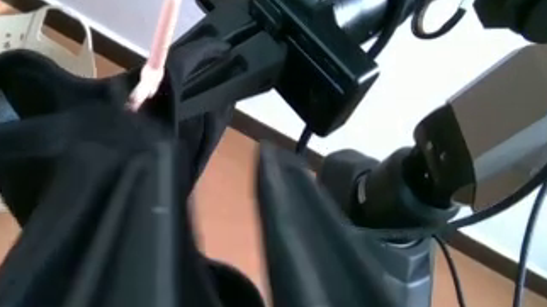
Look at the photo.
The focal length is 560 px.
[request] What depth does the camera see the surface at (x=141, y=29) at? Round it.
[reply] About 166 cm.
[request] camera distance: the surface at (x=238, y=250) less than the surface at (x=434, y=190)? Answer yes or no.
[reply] No.
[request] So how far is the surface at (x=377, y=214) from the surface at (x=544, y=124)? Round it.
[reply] About 18 cm.
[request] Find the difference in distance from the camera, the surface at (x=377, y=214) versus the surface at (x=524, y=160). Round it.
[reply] About 11 cm.
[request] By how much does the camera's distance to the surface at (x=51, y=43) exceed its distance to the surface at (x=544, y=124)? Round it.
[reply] About 84 cm.
